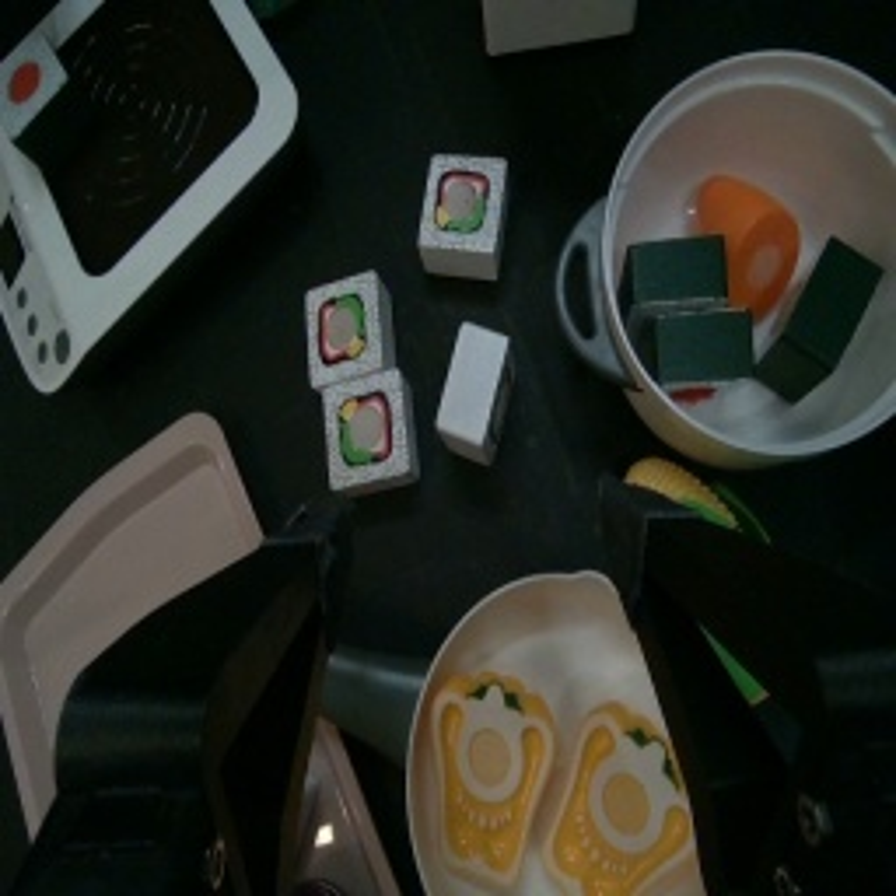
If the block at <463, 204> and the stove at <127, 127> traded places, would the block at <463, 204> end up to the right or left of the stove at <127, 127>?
Left.
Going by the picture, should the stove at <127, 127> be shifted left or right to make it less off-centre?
Right.
